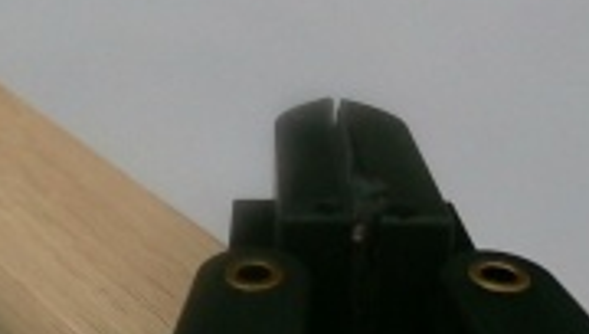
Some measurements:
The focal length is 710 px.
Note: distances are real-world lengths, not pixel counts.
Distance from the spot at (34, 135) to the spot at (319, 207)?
6.7 centimeters
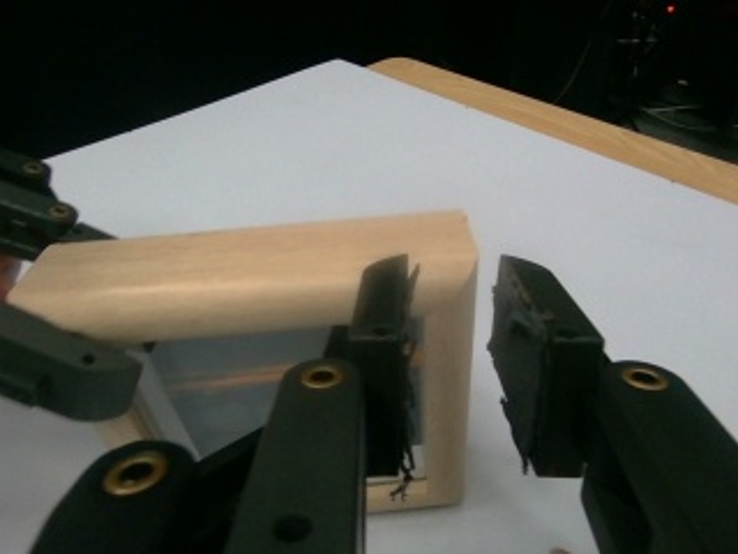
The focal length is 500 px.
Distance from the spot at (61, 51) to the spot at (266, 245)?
81.2 centimeters
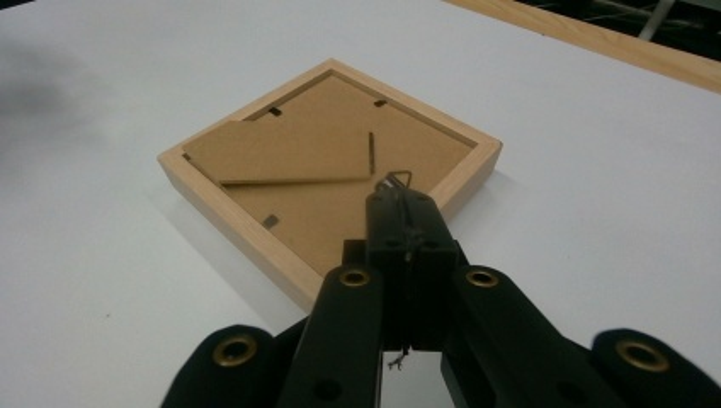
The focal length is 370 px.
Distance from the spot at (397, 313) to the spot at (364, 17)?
32.2 centimeters
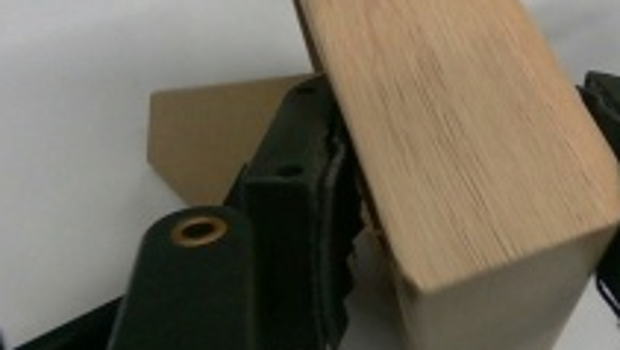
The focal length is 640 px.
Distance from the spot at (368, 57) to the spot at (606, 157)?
3.3 centimeters
